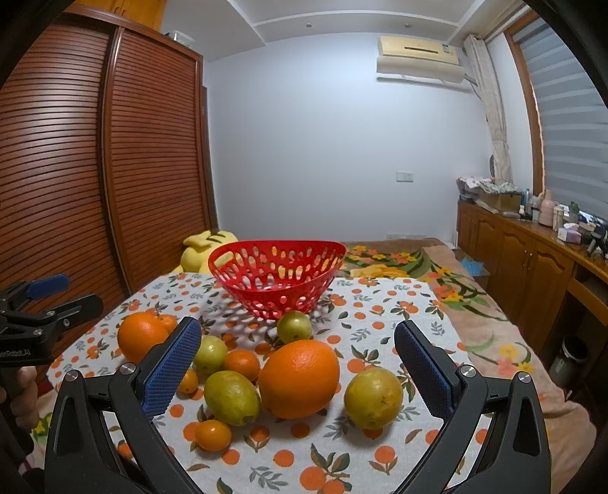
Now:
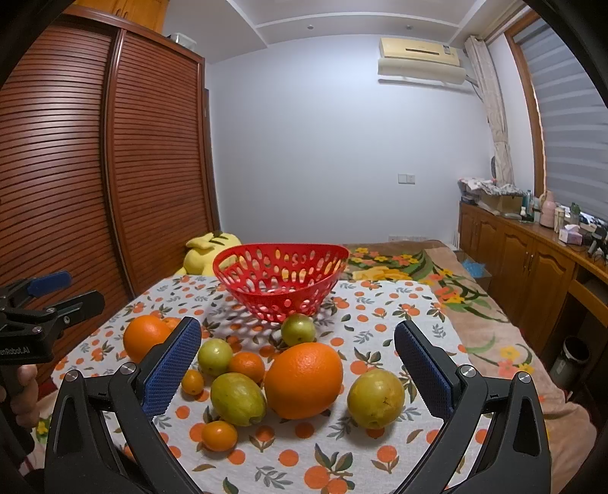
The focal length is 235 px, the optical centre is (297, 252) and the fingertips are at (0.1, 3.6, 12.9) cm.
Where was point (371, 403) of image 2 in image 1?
[369, 402]
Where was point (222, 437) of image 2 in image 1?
[216, 437]
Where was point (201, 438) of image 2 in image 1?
[195, 437]
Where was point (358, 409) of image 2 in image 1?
[355, 409]
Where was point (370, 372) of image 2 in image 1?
[368, 371]
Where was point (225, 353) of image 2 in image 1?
[220, 350]
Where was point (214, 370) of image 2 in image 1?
[208, 368]
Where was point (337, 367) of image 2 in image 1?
[334, 365]
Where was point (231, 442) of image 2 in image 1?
[225, 441]
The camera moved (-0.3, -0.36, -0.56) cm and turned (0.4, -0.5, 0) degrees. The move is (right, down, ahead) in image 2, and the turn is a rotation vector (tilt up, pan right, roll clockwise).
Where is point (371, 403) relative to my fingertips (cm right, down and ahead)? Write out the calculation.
Match in image 1: (369, 402)
Lens distortion: too large to triangulate
Depth ≈ 17.7 cm
Right of the camera ≈ 6.9 cm
Down from the camera ≈ 14.1 cm
From the fingertips = (right, down, depth) - fingertips = (6.9, 14.1, 17.7) - (0.1, 3.6, 12.9) = (6.8, 10.5, 4.8) cm
If I closed now, would that point be between the fingertips? no
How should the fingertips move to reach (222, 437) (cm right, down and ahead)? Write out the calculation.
Match in image 1: (216, 437)
Lens distortion: too large to triangulate
Depth ≈ 16.5 cm
Right of the camera ≈ -7.3 cm
Down from the camera ≈ 18.0 cm
From the fingertips = (right, down, depth) - fingertips = (-7.3, 18.0, 16.5) - (0.1, 3.6, 12.9) = (-7.4, 14.4, 3.6) cm
If I closed now, would that point be between the fingertips? no
